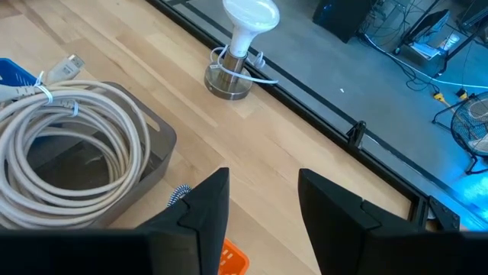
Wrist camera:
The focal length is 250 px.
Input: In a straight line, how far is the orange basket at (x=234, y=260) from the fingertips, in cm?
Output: Close to 20.8 cm.
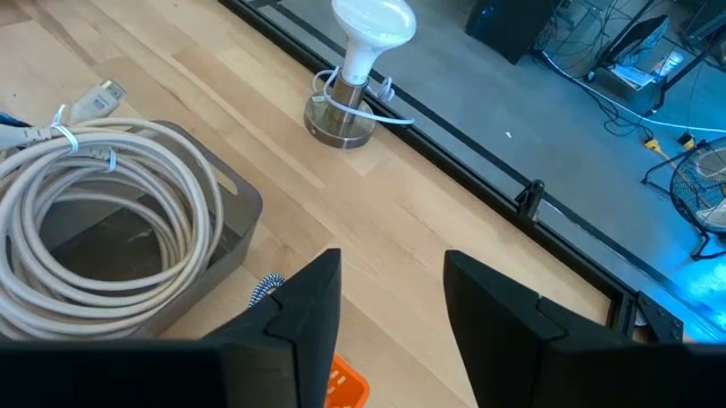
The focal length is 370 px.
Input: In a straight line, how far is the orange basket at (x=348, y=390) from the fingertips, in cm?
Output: Close to 20.8 cm.
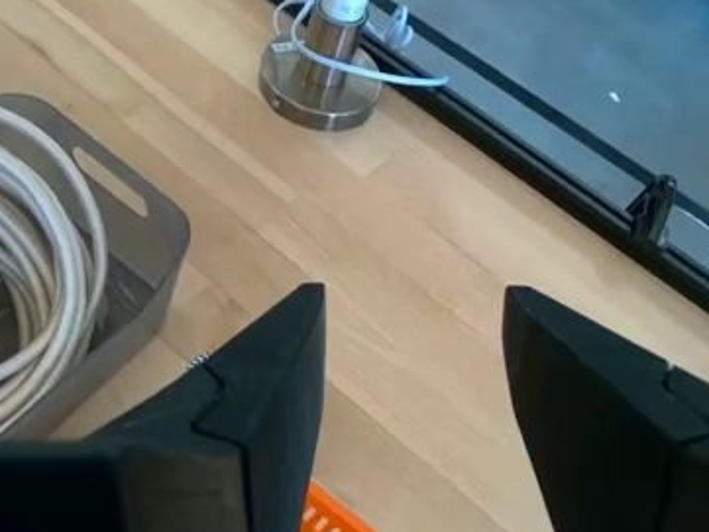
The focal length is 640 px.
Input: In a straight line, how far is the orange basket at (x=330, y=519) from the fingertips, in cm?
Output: Close to 20.7 cm.
